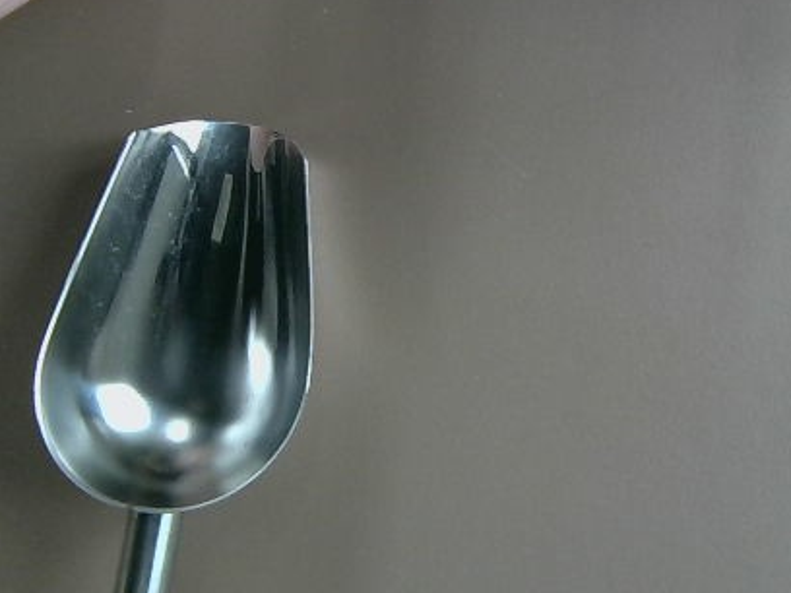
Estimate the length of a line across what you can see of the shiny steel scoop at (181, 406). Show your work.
Actual span ~ 9.7 cm
Endpoints: (41, 350), (284, 447)
Span in pixels = sqrt((284 - 41)**2 + (447 - 350)**2) = 262 px
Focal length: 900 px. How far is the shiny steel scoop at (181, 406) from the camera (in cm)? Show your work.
Distance from the camera = focal length * actual span / span in pixels = 900 * 9.7 / 262 = 33.3 cm
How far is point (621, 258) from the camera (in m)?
0.368
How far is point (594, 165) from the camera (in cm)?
36.9
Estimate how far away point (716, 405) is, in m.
0.365
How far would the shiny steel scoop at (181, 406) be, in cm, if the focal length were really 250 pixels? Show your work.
Distance from the camera = focal length * actual span / span in pixels = 250 * 9.7 / 262 = 9.3 cm
